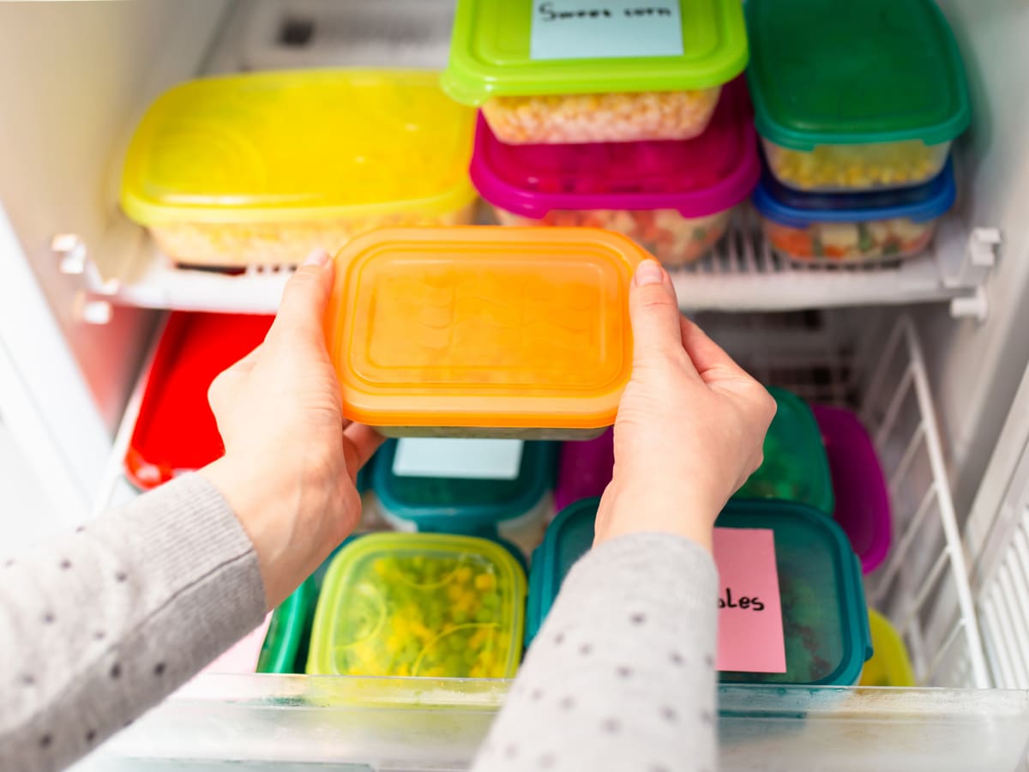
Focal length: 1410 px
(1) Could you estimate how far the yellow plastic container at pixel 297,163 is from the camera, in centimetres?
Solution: It's roughly 83.6 centimetres from the lens.
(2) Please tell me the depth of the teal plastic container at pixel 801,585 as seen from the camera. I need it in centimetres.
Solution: 77.5 centimetres.
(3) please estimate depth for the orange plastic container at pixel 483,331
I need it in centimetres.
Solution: 71.9 centimetres or so.
